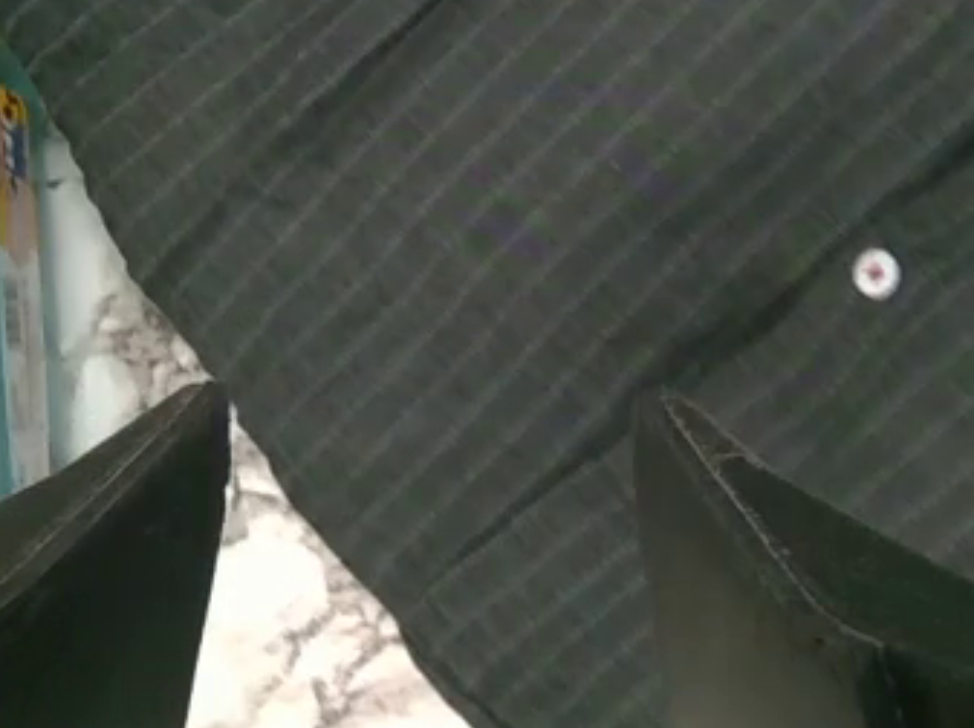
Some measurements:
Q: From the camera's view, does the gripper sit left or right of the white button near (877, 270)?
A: left
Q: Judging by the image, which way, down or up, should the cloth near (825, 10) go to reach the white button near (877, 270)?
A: down
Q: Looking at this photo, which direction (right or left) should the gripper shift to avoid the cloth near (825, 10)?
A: left
